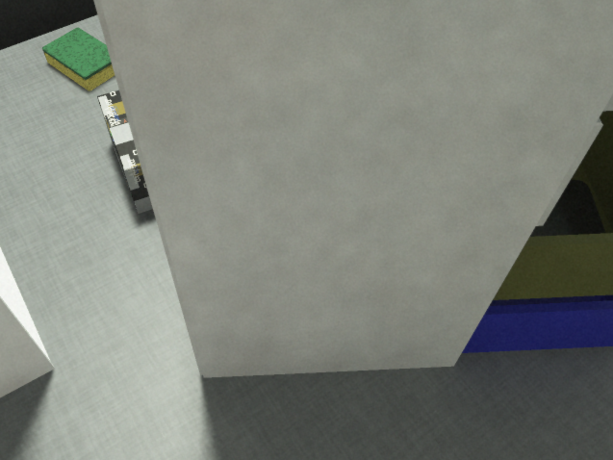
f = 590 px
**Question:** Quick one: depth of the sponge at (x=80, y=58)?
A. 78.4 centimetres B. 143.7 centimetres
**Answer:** A.

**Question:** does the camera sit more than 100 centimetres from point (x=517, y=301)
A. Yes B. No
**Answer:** B.

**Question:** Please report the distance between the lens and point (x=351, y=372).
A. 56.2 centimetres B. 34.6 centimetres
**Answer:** A.

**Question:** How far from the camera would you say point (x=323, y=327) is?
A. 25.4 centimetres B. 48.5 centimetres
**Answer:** B.

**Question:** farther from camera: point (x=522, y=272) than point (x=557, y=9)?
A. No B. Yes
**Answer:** B.

